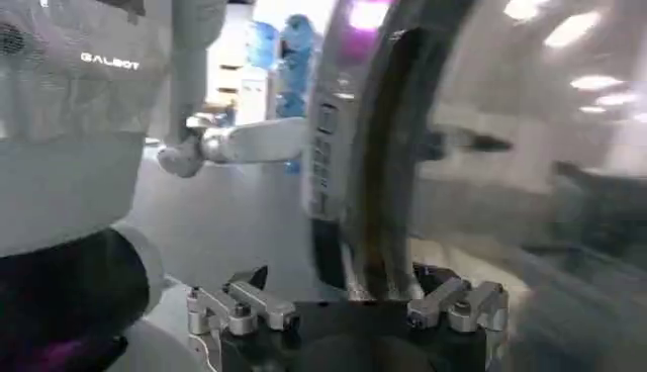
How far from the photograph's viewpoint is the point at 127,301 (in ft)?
1.321

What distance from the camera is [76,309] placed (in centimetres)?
35.5

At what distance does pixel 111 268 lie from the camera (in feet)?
1.269

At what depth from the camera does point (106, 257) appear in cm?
38.3

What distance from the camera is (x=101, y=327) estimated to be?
15.15 inches

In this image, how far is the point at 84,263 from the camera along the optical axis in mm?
363
